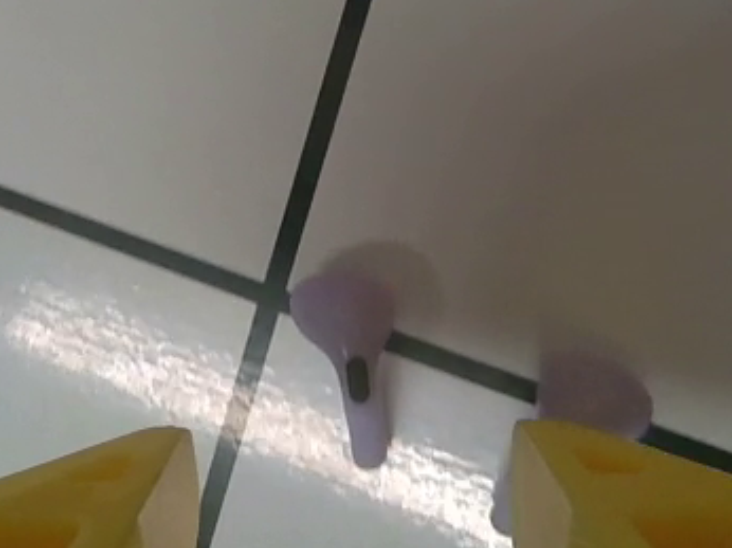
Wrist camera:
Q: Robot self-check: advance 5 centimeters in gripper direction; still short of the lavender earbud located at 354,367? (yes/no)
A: no
